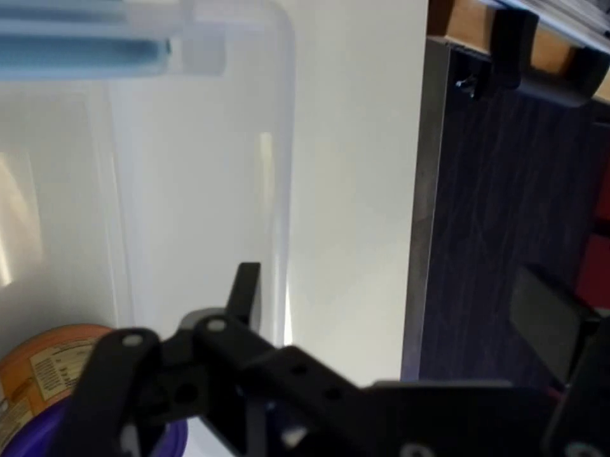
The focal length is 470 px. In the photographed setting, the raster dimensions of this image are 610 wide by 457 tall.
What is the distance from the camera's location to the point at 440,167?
66.28 inches

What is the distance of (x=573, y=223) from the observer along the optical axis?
2498 millimetres

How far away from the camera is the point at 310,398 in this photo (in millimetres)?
82

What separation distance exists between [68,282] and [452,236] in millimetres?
1773

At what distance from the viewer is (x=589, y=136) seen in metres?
2.293

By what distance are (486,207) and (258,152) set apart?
1822mm

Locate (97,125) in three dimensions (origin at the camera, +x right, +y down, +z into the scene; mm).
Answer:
(-107, -53, 239)

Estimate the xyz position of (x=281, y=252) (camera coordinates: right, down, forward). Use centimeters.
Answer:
(-1.7, 1.8, 34.4)

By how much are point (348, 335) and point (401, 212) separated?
0.398 feet

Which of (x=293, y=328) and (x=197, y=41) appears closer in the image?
(x=197, y=41)

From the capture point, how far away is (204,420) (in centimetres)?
11.7

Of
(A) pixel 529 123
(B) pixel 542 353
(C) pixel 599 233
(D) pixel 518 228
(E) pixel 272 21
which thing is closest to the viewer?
(B) pixel 542 353

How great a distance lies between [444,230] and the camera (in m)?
1.836

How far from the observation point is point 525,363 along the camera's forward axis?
2.702 meters

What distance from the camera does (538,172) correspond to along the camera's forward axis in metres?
2.113

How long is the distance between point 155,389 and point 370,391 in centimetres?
5.4

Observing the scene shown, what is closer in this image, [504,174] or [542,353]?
[542,353]

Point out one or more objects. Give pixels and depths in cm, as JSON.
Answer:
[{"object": "tub", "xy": [41, 369], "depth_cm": 21.5}, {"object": "desk", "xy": [356, 190], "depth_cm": 37.0}]
